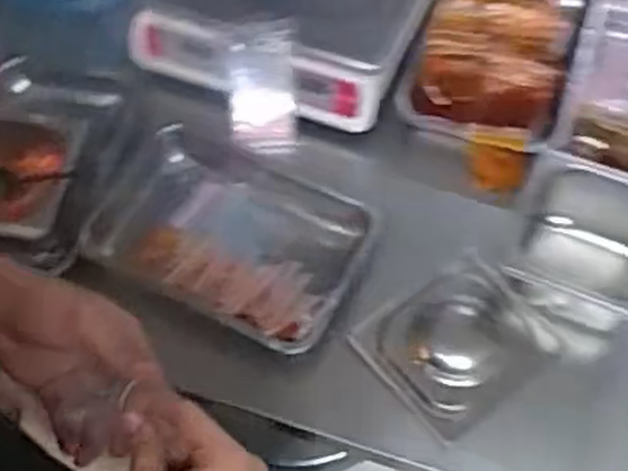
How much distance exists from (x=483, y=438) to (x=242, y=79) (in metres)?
0.51

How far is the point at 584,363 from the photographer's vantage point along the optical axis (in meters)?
0.91

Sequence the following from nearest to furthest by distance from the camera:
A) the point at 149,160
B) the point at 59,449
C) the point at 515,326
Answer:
the point at 59,449
the point at 515,326
the point at 149,160

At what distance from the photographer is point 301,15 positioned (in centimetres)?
101.9

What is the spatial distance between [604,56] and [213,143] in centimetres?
48.8

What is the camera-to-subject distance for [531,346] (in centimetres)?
91.8

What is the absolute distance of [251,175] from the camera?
1017mm

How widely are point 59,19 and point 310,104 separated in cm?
37.2

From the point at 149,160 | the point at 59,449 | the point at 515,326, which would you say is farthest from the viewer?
the point at 149,160

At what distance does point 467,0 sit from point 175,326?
56.7 cm

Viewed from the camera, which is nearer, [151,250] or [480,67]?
[151,250]

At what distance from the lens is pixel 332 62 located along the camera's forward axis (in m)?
1.00

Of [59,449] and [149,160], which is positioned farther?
[149,160]

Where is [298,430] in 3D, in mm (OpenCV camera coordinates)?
(-17, 209, 907)

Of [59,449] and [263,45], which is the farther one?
[263,45]

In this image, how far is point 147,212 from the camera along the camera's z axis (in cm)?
101.4

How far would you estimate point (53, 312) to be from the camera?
563mm

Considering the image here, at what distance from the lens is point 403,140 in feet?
3.47

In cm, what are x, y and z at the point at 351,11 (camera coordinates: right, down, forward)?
(4.3, -26.2, 101.3)

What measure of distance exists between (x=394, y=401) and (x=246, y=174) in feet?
1.06

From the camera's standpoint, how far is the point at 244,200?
101.2 centimetres

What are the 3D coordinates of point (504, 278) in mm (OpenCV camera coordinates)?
(207, 47, 934)

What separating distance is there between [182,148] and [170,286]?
7.34 inches
